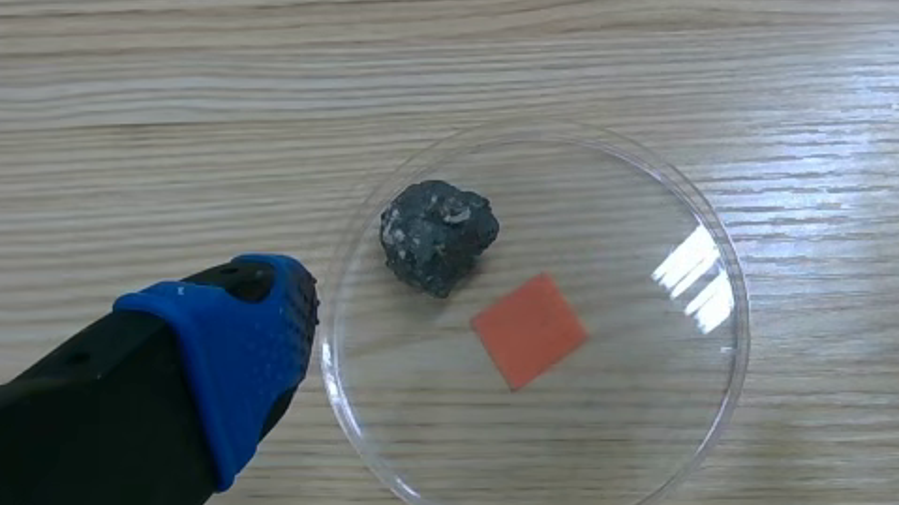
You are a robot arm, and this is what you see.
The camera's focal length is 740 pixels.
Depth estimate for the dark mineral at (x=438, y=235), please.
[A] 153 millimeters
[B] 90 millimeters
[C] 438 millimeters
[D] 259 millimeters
A
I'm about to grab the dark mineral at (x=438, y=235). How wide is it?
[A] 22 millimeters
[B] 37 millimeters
A
